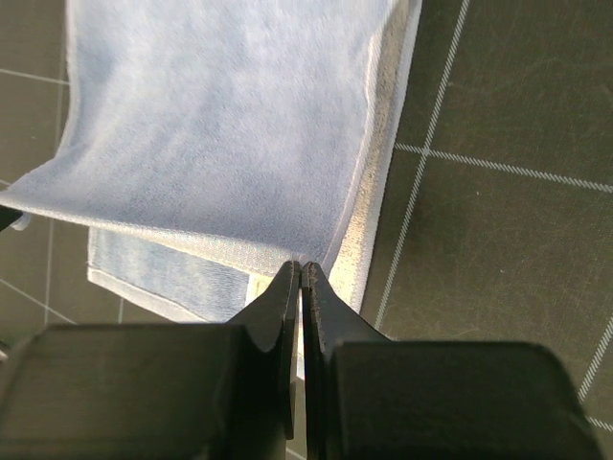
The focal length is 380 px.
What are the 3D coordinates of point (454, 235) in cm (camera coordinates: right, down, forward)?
(7.8, 0.3, 19.9)

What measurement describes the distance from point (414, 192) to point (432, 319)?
0.072 meters

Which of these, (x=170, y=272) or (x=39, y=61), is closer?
(x=170, y=272)

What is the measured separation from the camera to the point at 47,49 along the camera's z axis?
0.329 metres

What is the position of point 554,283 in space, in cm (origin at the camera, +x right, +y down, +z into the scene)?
(12.0, 2.6, 18.1)

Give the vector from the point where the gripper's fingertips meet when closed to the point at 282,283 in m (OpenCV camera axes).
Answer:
(-0.005, -0.002, -0.034)

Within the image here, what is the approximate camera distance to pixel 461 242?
19.8cm

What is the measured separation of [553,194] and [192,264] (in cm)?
23.1

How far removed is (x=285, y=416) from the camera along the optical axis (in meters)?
0.066

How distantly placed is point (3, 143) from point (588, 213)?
0.489m

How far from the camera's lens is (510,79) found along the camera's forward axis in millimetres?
180

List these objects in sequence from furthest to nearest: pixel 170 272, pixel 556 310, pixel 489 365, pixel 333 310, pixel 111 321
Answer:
1. pixel 111 321
2. pixel 170 272
3. pixel 556 310
4. pixel 333 310
5. pixel 489 365

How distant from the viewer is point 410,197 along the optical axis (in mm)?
207

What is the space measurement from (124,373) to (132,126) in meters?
0.275

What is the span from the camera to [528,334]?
18.9 centimetres

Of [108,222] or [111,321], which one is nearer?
[108,222]

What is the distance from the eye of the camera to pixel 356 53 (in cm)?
20.0

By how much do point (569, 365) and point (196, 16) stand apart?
0.969ft

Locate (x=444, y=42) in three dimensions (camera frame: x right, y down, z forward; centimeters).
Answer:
(7.0, -9.6, 19.1)

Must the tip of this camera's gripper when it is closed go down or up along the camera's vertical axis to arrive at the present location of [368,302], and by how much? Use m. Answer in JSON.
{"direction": "down", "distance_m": 0.025}

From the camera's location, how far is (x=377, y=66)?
0.638ft

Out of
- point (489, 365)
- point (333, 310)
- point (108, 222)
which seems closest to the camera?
point (489, 365)

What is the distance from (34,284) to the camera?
37.8 cm

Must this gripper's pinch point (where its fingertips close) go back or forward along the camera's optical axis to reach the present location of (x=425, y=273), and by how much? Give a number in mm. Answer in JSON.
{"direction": "forward", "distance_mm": 58}

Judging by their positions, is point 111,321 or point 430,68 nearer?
point 430,68

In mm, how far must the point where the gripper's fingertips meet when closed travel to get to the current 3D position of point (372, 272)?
83

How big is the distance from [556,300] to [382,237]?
0.091 metres
